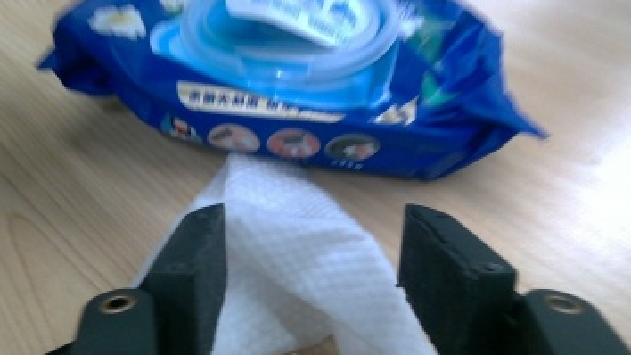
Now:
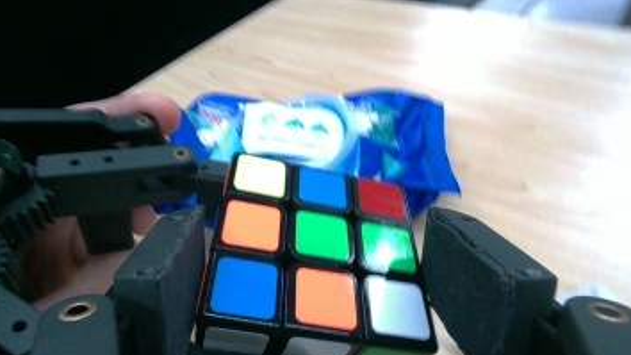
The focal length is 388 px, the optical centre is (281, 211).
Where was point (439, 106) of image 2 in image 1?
[496, 35]
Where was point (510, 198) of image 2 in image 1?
[576, 171]
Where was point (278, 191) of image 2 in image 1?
out of view
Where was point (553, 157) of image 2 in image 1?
[627, 133]
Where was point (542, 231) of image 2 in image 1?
[622, 220]
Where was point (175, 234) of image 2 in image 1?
on the gripper
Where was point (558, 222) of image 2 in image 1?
out of view
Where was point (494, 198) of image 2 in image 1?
[555, 168]
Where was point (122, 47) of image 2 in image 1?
out of view
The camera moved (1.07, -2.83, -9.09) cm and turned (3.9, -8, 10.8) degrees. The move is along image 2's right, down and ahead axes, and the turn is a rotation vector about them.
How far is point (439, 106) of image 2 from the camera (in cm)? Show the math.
Match in image 1: (496, 35)
Lens distortion: small
Without the rotation = (496, 35) rotated by (-3.9, 8, -10.8) degrees = (526, 9)
Parallax in y = 9 − 106 = -97 px
Pixels from centre = 9 − 211 = -202 px
Depth = (focal length × move down − pixels from centre × move ahead) ÷ parallax = (388 × (-2.83) − (-202) × (-9.09)) ÷ (-97) = (-1098.04 − 1836.18) ÷ (-97) = -2934.22 ÷ (-97) = 30.2 cm
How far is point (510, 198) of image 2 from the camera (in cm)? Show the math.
Match in image 1: (576, 171)
Lens distortion: small
Without the rotation = (576, 171) rotated by (-3.9, 8, -10.8) degrees = (656, 128)
Parallax in x = 656 − 510 = 146 px
Pixels from centre = 656 − 281 = 375 px
Depth = (focal length × move right − pixels from centre × move ahead) ÷ parallax = (388 × 1.07 − 375 × (-9.09)) ÷ 146 = (415.16 − (-3408.75)) ÷ 146 = 3823.91 ÷ 146 = 26.2 cm
